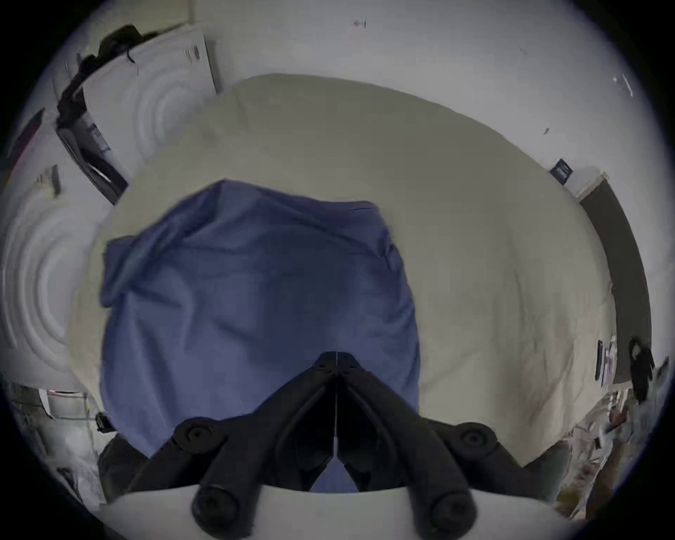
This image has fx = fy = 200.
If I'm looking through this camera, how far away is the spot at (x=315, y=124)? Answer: 34.3 cm
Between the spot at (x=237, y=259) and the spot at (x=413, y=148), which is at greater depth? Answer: the spot at (x=413, y=148)
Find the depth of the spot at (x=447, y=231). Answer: 27.5 cm
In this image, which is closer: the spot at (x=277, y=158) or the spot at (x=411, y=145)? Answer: the spot at (x=277, y=158)
